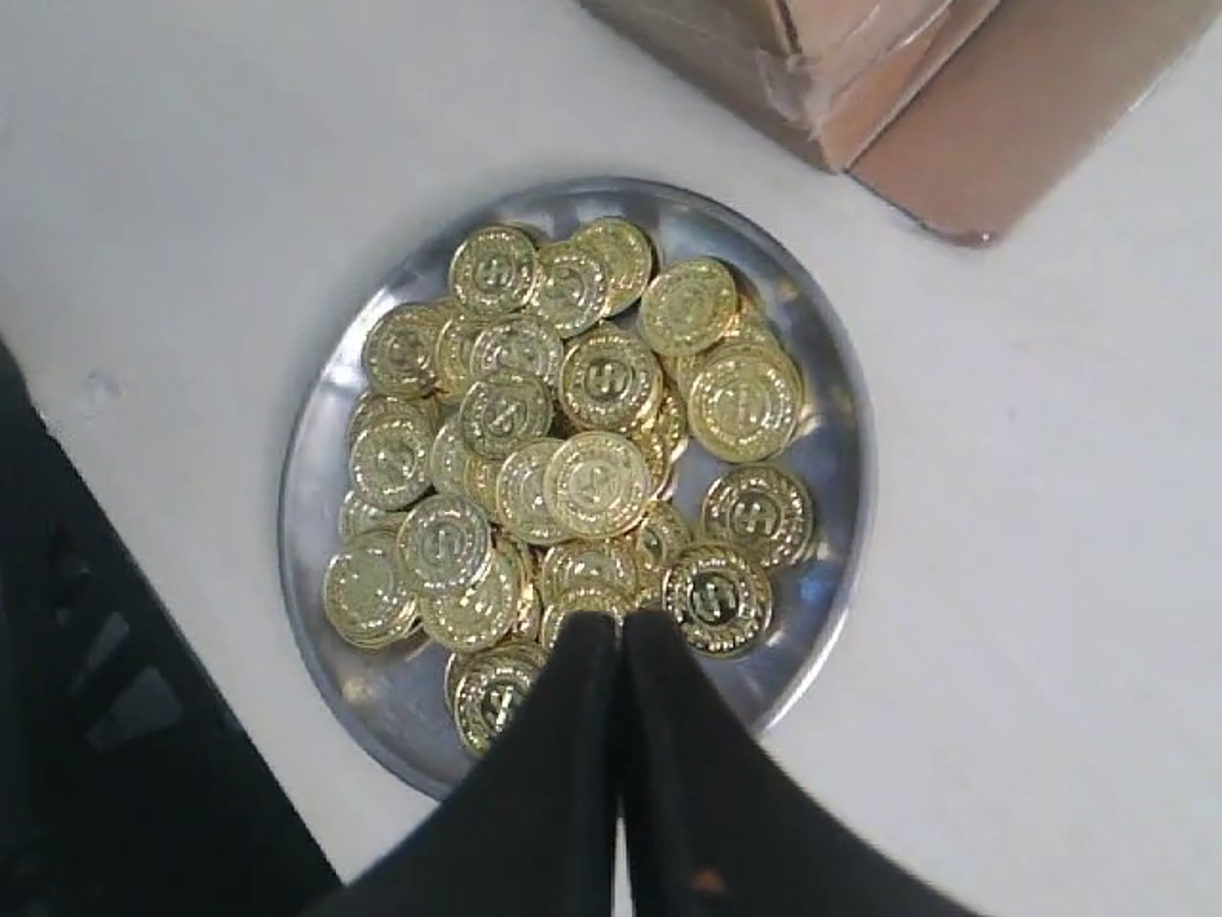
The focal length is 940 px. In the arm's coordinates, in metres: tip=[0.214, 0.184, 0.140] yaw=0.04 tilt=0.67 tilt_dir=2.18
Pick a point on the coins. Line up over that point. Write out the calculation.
Coins: at (575, 461)
Spot straight below the gripper: (816, 647)
Error right in the image ≈ -0.076 m
Error up in the image ≈ 0.055 m
Image right, in the arm's axes = (cos(yaw), sin(yaw)) = (cos(0.04), sin(0.04)) = (0.999, 0.040)
Image up, in the arm's axes = (-sin(yaw), cos(yaw)) = (-0.040, 0.999)
Move = error right * image right + error up * image up = -0.076 * (0.999, 0.040) + 0.055 * (-0.040, 0.999) = (-0.078, 0.052) m
Target = tip + move = (0.214, 0.184) + (-0.078, 0.052) = (0.136, 0.236) m
Distance to move = sqrt((-0.078)^2 + 0.052^2) = 0.094 m
Already lined up (within 0.02 m)? 0.094 >= 0.02, so no
